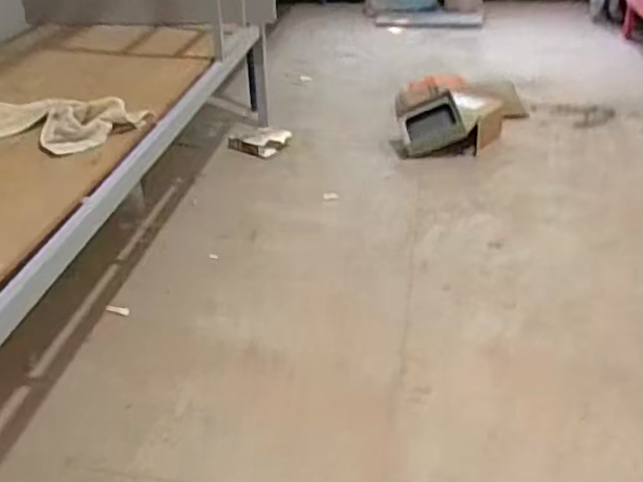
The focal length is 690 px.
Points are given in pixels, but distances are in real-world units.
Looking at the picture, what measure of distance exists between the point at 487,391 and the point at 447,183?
2.988 feet

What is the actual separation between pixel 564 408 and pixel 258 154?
1252 millimetres

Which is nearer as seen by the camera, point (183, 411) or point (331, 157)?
point (183, 411)

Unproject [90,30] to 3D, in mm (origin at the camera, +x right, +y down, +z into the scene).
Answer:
(-656, -598, 1935)

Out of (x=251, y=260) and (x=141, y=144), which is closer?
(x=141, y=144)

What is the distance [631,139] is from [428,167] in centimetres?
67.1

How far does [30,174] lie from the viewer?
132.3 cm

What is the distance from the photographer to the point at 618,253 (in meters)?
1.81

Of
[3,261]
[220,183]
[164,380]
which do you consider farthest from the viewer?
[220,183]

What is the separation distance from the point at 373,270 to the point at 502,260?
0.34 m

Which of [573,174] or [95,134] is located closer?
[95,134]

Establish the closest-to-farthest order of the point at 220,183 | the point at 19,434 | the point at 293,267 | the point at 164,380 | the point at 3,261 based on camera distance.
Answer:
the point at 3,261
the point at 19,434
the point at 164,380
the point at 293,267
the point at 220,183

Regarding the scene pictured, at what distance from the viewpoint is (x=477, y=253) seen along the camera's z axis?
1784 millimetres

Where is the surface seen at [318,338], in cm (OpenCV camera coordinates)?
(-0.7, 20.9, 147.3)

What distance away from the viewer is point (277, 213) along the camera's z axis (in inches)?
76.22

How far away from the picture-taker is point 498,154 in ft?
7.29

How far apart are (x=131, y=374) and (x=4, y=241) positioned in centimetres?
40.2

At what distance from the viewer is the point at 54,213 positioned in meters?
1.20

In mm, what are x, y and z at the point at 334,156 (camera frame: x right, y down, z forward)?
(40, -271, 2224)

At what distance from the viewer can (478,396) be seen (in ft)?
4.49

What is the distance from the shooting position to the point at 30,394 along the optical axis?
132.3cm

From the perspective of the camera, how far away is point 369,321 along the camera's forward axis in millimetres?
1526

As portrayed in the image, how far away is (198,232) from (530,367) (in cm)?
89.4
